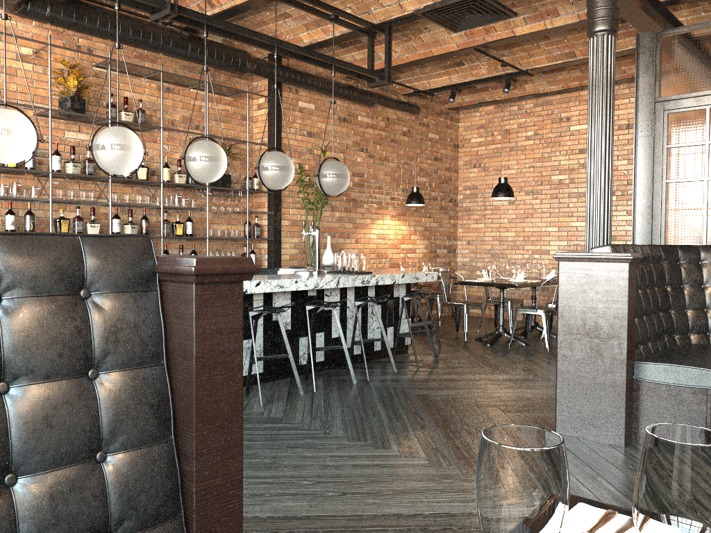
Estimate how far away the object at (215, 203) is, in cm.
702.4
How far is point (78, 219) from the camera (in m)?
5.920
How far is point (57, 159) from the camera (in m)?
5.758
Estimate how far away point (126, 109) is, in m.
6.232
